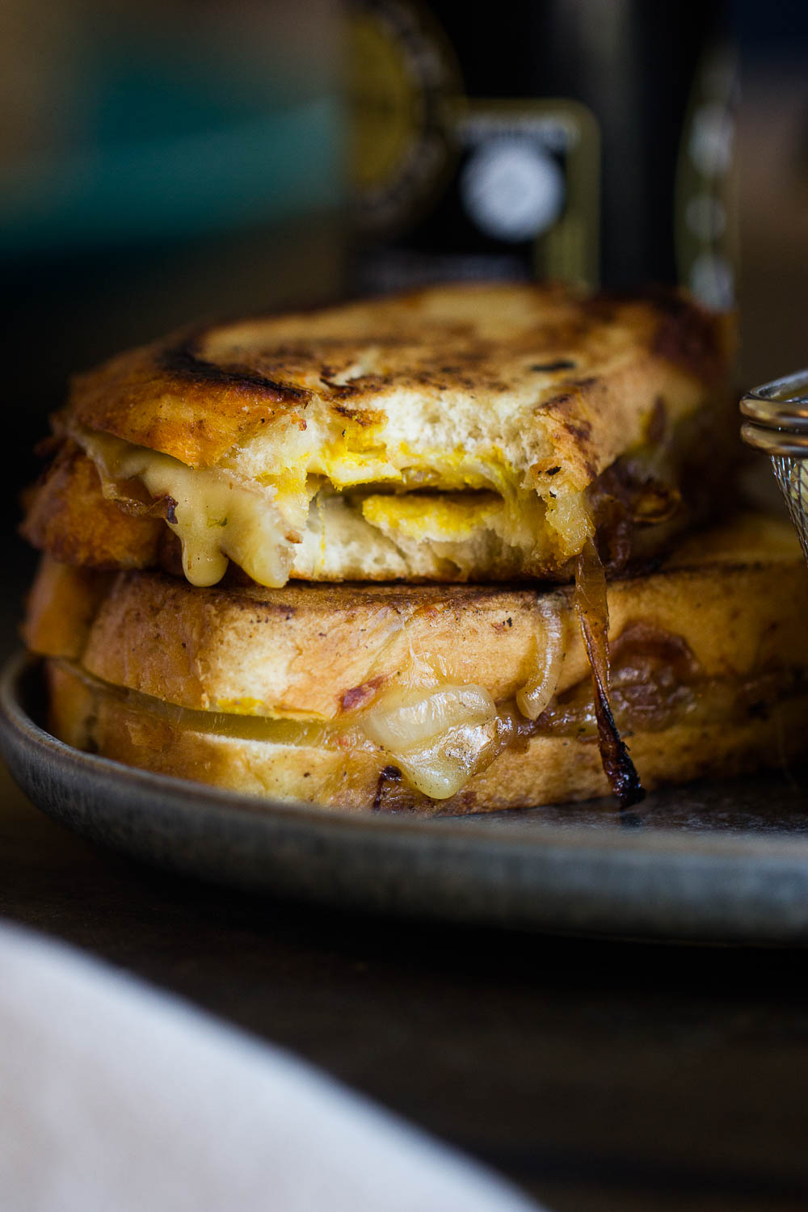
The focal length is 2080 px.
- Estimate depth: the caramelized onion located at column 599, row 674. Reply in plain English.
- It's roughly 30.4 centimetres from the lens.
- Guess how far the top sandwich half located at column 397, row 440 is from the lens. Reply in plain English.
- Roughly 31.5 centimetres from the viewpoint.
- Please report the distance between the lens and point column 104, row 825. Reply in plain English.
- 28.2 centimetres.
